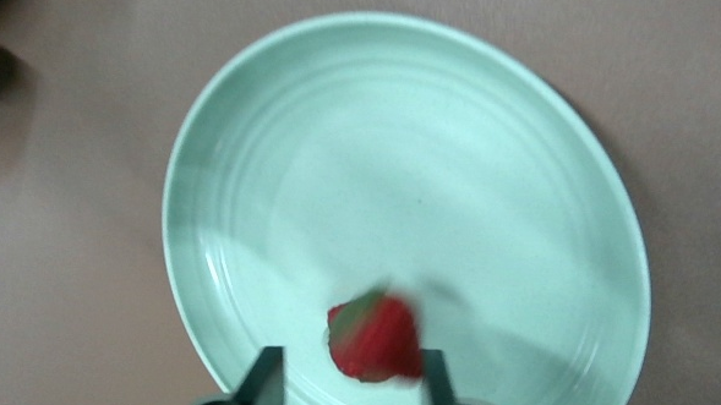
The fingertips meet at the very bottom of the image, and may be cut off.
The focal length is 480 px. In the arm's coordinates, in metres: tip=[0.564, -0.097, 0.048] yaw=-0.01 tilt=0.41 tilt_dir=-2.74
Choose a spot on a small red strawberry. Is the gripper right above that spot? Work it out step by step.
Small red strawberry: at (372, 329)
Where the gripper would land: (369, 366)
Offset right in the image ~ -0.001 m
Offset up in the image ~ 0.011 m
Image right, in the arm's axes = (cos(yaw), sin(yaw)) = (cos(-0.01), sin(-0.01)) = (1.000, -0.010)
Image up, in the arm's axes = (-sin(yaw), cos(yaw)) = (0.010, 1.000)
Move = offset right * image right + offset up * image up = -0.001 * (1.000, -0.010) + 0.011 * (0.010, 1.000) = (-0.001, 0.011) m
Target = tip + move = (0.564, -0.097) + (-0.001, 0.011) = (0.563, -0.086) m
Length of the move = sqrt((-0.001)**2 + 0.011**2) = 0.011 m
Lined up (within 0.02 m)? 0.011 < 0.02, so yes
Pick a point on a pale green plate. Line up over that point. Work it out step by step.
Pale green plate: at (367, 148)
Where the gripper would land: (369, 366)
Offset right in the image ~ -0.013 m
Offset up in the image ~ 0.078 m
Image right, in the arm's axes = (cos(yaw), sin(yaw)) = (cos(-0.01), sin(-0.01)) = (1.000, -0.010)
Image up, in the arm's axes = (-sin(yaw), cos(yaw)) = (0.010, 1.000)
Move = offset right * image right + offset up * image up = -0.013 * (1.000, -0.010) + 0.078 * (0.010, 1.000) = (-0.012, 0.078) m
Target = tip + move = (0.564, -0.097) + (-0.012, 0.078) = (0.552, -0.019) m
Length of the move = sqrt((-0.012)**2 + 0.078**2) = 0.079 m
Lined up before the move (within 0.02 m)? 0.079 >= 0.02, so no
